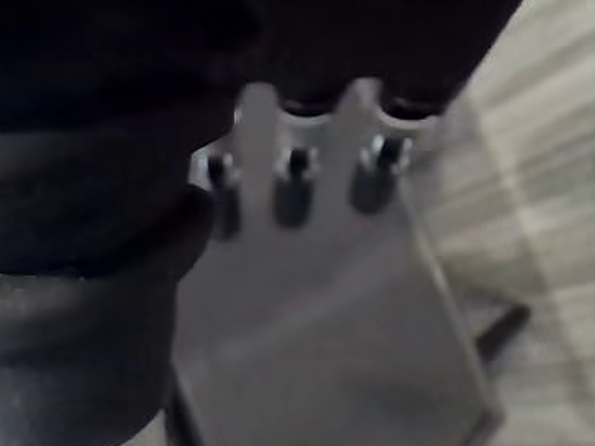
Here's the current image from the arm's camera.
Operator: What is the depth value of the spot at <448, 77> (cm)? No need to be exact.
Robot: 11 cm
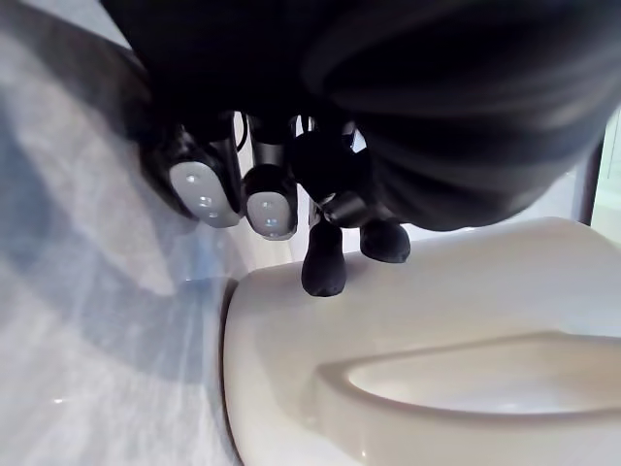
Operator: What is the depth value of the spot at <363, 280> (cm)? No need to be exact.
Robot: 12 cm
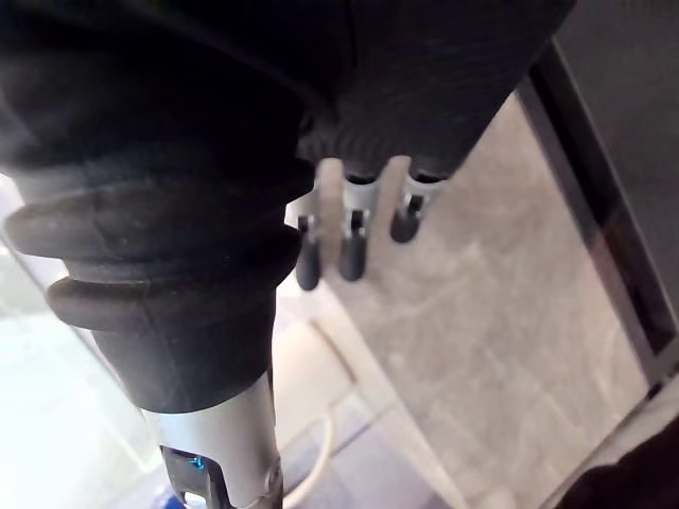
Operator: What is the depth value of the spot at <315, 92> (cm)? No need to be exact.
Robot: 6 cm
